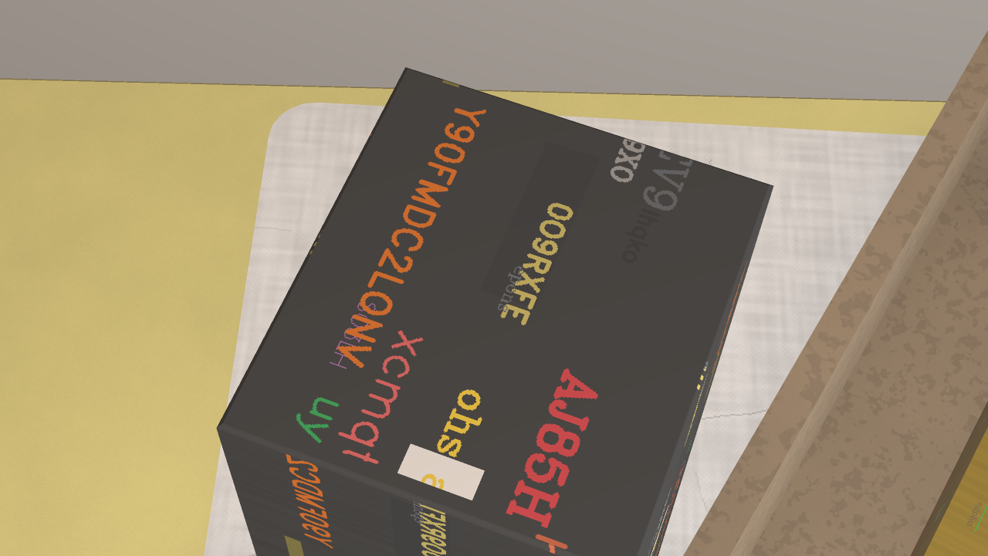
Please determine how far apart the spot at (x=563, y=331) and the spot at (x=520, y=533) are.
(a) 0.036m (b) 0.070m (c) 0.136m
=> a
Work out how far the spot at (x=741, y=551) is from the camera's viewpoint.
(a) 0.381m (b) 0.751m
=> a
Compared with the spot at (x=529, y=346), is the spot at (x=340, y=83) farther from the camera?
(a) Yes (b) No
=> a
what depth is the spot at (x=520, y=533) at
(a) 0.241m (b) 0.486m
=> a
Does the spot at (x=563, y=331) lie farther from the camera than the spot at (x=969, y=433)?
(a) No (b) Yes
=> a
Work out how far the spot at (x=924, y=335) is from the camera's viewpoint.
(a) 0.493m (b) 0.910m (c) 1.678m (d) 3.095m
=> a
